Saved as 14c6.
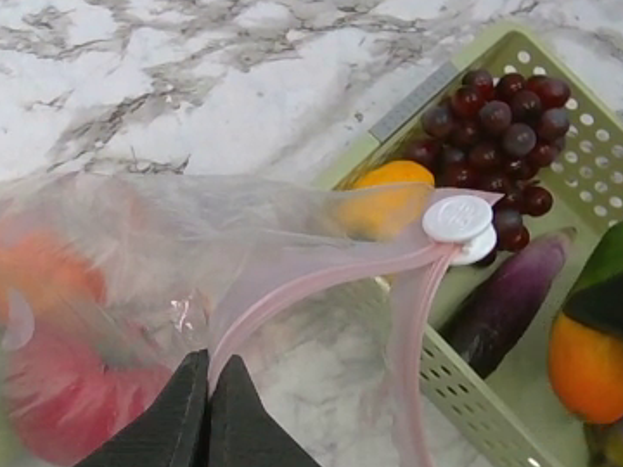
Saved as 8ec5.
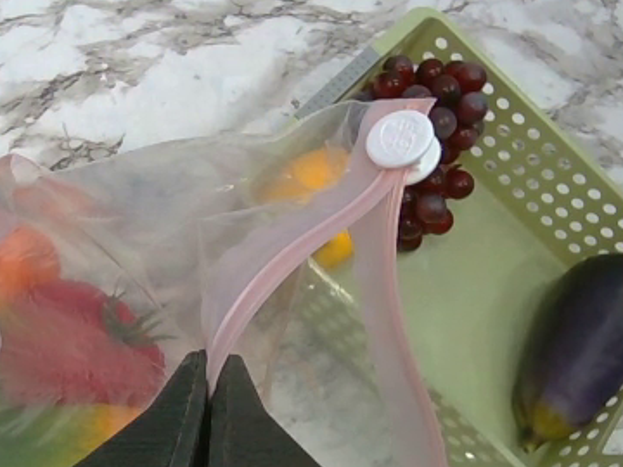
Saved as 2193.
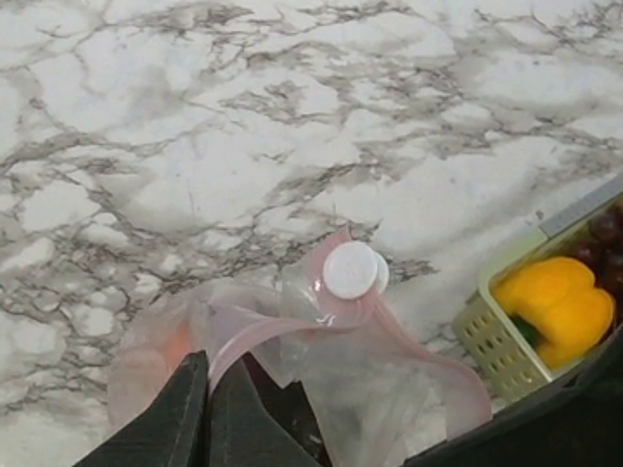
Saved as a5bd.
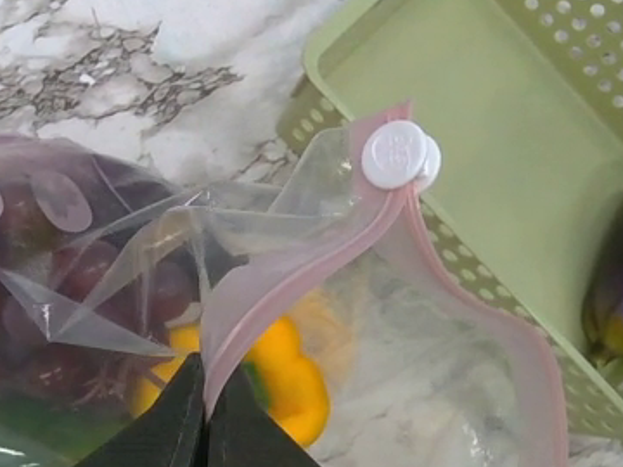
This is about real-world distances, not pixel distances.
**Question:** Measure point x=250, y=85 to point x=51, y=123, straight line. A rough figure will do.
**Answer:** Close to 12 centimeters.

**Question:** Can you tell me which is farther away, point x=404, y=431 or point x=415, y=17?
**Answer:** point x=415, y=17

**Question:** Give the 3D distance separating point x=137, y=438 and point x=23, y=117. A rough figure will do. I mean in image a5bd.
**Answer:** Approximately 32 centimeters.

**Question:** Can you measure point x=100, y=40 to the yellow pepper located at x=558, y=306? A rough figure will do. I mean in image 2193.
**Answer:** They're about 42 centimeters apart.

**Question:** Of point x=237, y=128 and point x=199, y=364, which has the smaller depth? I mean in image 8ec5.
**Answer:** I'd say point x=199, y=364.

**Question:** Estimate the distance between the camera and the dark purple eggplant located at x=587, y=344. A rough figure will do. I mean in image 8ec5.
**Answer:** Looks like 46 centimeters.

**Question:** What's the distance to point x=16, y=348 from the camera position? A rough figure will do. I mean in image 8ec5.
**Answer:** 30 centimeters, roughly.

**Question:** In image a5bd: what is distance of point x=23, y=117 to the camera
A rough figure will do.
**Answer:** 36 centimeters, roughly.

